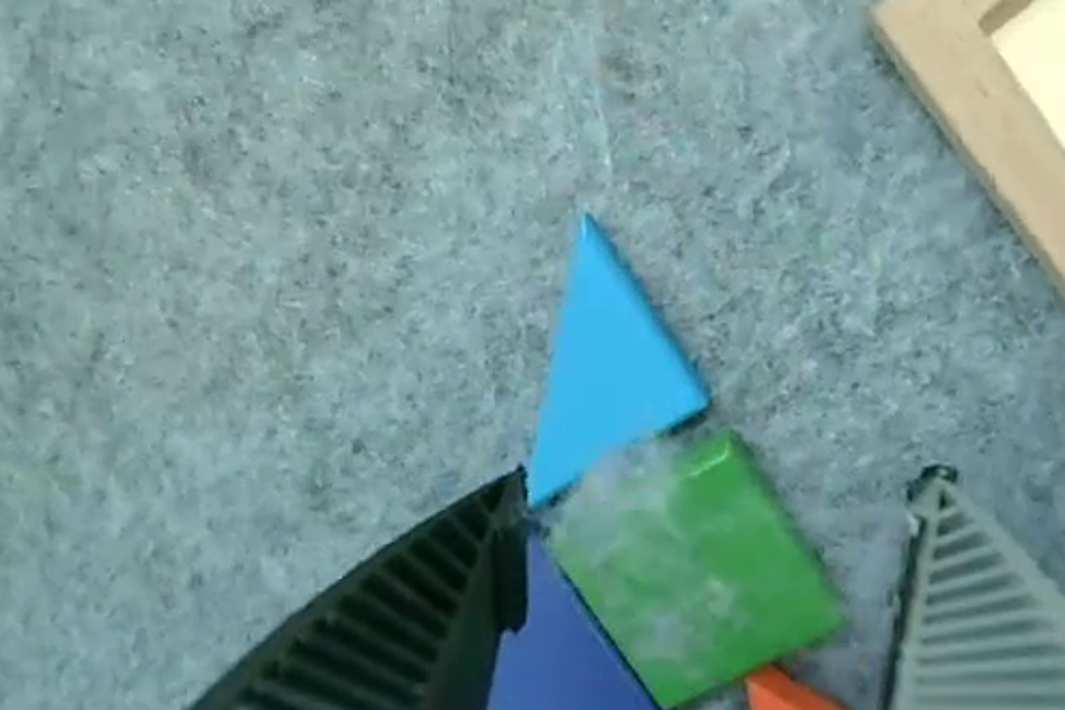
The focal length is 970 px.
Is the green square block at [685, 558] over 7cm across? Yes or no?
No.

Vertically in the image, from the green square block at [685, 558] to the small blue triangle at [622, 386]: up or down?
up

